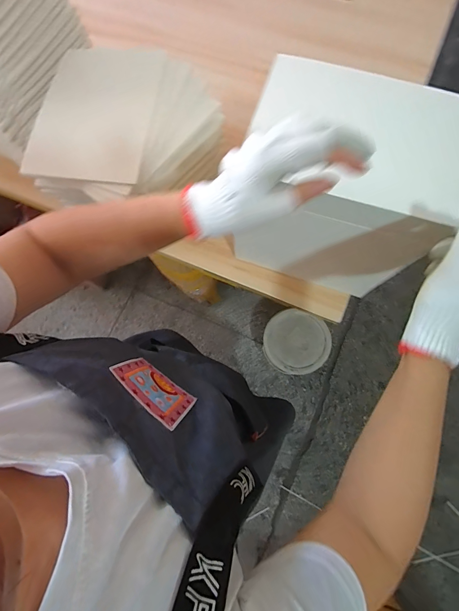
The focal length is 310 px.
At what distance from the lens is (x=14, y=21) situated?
1.683ft

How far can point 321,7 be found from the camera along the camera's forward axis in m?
0.775

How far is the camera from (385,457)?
0.999 feet

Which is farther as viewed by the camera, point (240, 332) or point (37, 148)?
point (240, 332)

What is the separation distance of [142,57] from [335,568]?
0.693 meters

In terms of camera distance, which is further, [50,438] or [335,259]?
[335,259]

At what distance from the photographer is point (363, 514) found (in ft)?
0.972

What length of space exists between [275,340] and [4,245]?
37.68 inches

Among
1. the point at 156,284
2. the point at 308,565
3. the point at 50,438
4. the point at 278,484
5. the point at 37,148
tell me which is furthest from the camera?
the point at 156,284

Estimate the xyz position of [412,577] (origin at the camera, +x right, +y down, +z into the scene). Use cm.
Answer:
(67.2, 99.8, 114.1)

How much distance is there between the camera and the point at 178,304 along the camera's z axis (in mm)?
1450

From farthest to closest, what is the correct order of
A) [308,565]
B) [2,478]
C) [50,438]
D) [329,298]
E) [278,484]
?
[278,484]
[329,298]
[308,565]
[50,438]
[2,478]

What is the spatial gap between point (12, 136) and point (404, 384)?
0.784m

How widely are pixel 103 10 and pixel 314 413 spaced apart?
4.866ft

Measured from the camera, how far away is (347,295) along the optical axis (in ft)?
2.020

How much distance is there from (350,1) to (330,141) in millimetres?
865

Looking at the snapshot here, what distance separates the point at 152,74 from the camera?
49.9 centimetres

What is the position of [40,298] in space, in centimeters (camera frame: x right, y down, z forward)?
(-20.7, -0.7, 34.1)

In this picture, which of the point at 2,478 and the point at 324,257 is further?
the point at 324,257

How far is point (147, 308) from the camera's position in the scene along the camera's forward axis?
4.757 ft

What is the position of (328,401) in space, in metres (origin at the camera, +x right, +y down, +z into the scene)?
(0.411, 0.401, 1.296)

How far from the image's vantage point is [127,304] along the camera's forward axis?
1452 mm

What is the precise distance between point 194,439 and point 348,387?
119.7 cm
